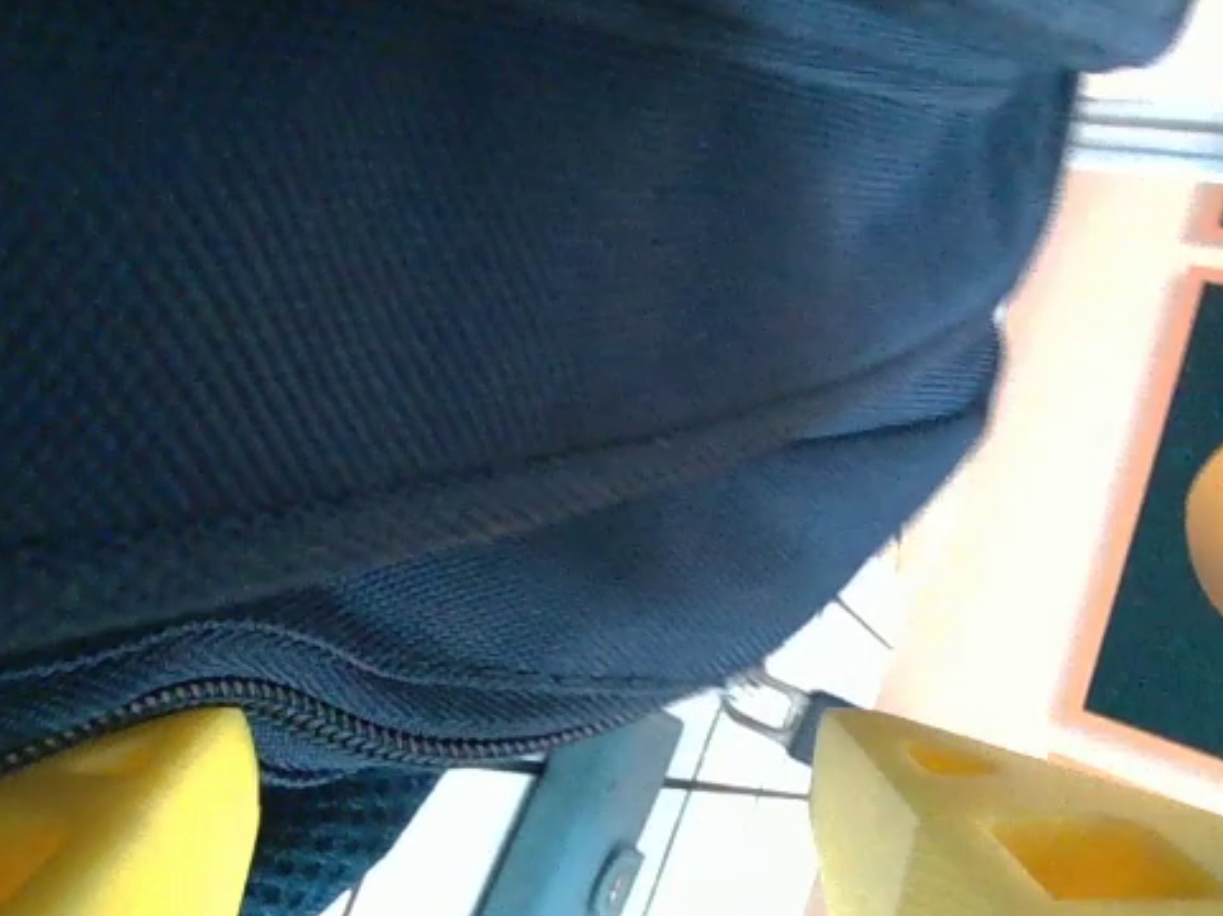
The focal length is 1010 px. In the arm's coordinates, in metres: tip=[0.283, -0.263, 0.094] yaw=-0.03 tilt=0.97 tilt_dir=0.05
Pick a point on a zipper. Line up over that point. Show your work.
Zipper: pixel (268, 700)
Going straight down, the gripper lands at: (421, 701)
Offset right in the picture ≈ -0.012 m
Offset up in the picture ≈ 0.005 m
Picture right, in the arm's axes = (cos(yaw), sin(yaw)) = (cos(-0.03), sin(-0.03)) = (1.000, -0.030)
Picture up, in the arm's axes = (-sin(yaw), cos(yaw)) = (0.030, 1.000)
Move = offset right × picture right + offset up × picture up = -0.012 × (1.000, -0.030) + 0.005 × (0.030, 1.000) = (-0.012, 0.005) m
Goal = tip + move = (0.283, -0.263) + (-0.012, 0.005) = (0.271, -0.258) m
Distance to move = √((-0.012)² + 0.005²) = 0.013 m
Lined up already (within 0.02 m)? 0.013 < 0.02, so yes
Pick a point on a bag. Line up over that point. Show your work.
Bag: pixel (369, 260)
Going straight down, the gripper lands at: (421, 701)
Offset right in the picture ≈ -0.006 m
Offset up in the picture ≈ 0.047 m
Picture right, in the arm's axes = (cos(yaw), sin(yaw)) = (cos(-0.03), sin(-0.03)) = (1.000, -0.030)
Picture up, in the arm's axes = (-sin(yaw), cos(yaw)) = (0.030, 1.000)
Move = offset right × picture right + offset up × picture up = -0.006 × (1.000, -0.030) + 0.047 × (0.030, 1.000) = (-0.005, 0.047) m
Goal = tip + move = (0.283, -0.263) + (-0.005, 0.047) = (0.278, -0.216) m
Distance to move = √((-0.005)² + 0.047²) = 0.047 m
Lined up already (within 0.02 m)? 0.047 ≥ 0.02, so no
